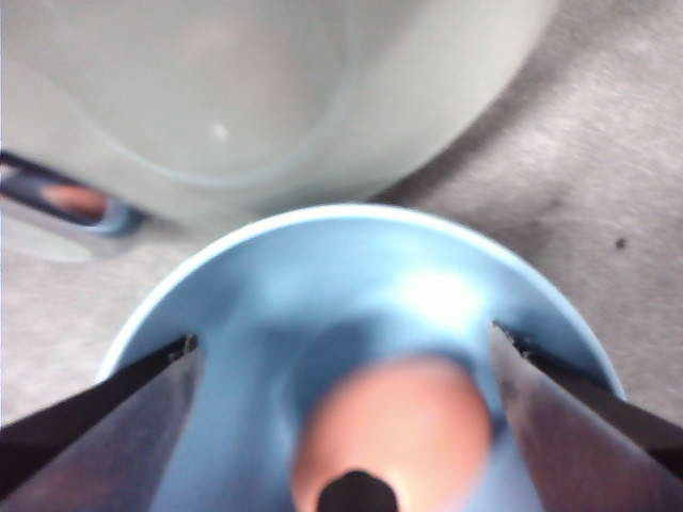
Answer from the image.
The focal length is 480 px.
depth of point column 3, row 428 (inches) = 3
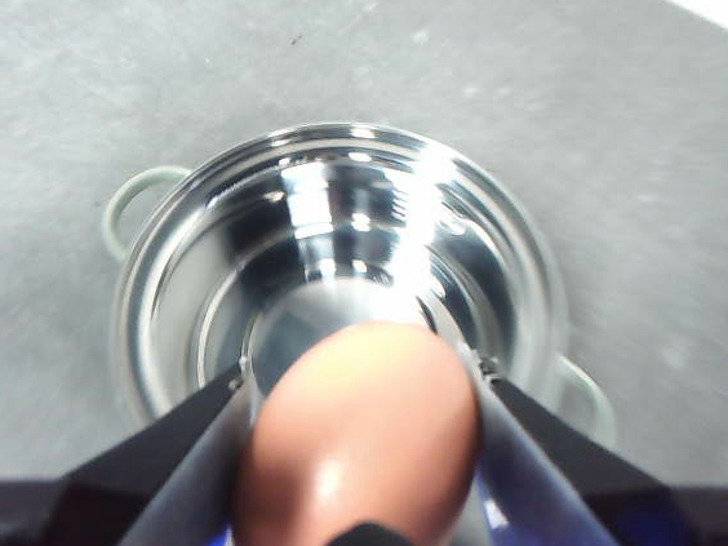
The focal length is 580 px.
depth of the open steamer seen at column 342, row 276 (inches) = 17
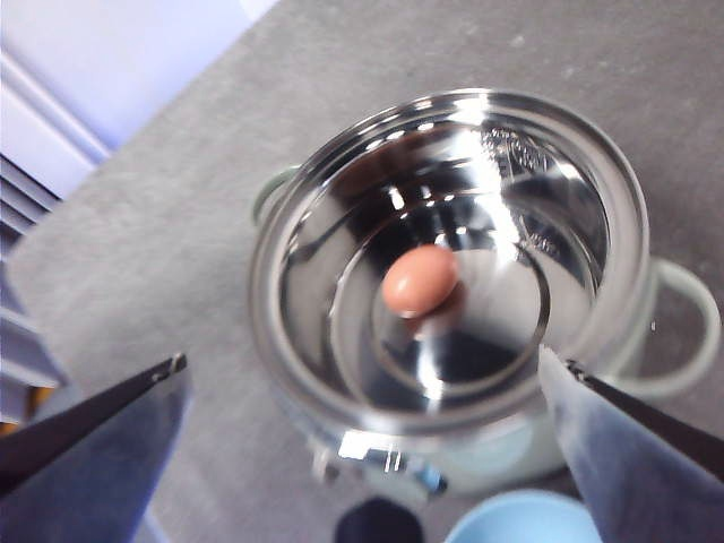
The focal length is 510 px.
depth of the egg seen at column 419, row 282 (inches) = 14
